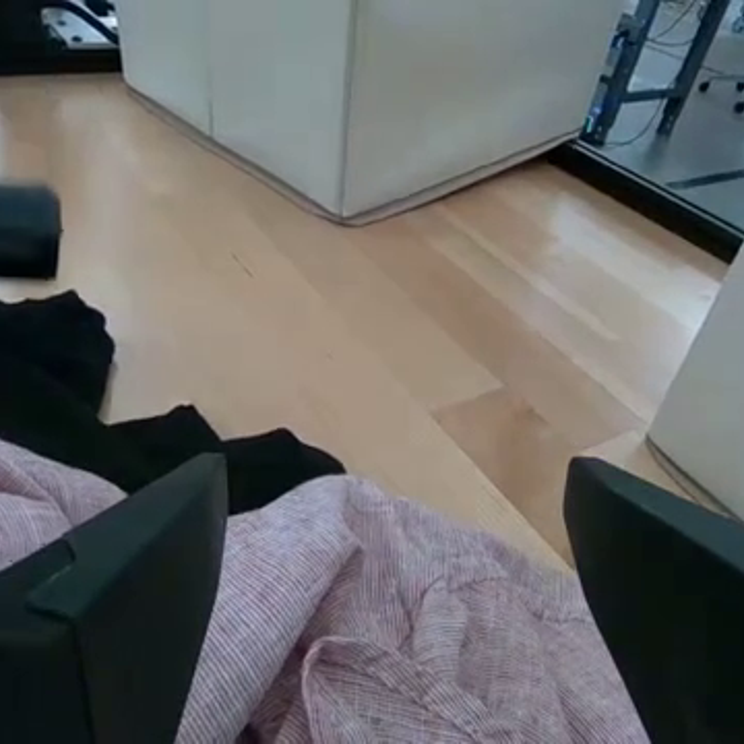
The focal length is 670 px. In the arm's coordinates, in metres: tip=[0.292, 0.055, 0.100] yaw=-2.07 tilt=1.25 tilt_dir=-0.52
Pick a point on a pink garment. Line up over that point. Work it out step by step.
Pink garment: at (364, 602)
Spot straight below the gripper: (371, 692)
Gap right in the image ≈ -0.002 m
Gap up in the image ≈ 0.020 m
Image right, in the arm's axes = (cos(yaw), sin(yaw)) = (cos(-2.07), sin(-2.07)) = (-0.479, -0.878)
Image up, in the arm's axes = (-sin(yaw), cos(yaw)) = (0.878, -0.479)
Move = gap right × image right + gap up × image up = -0.002 × (-0.479, -0.878) + 0.020 × (0.878, -0.479) = (0.019, -0.008) m
New position = tip + move = (0.292, 0.055) + (0.019, -0.008) = (0.311, 0.047) m
Distance to move = √(0.019² + (-0.008)²) = 0.021 m
Lined up before the move (within 0.02 m)? 0.021 ≥ 0.02, so no
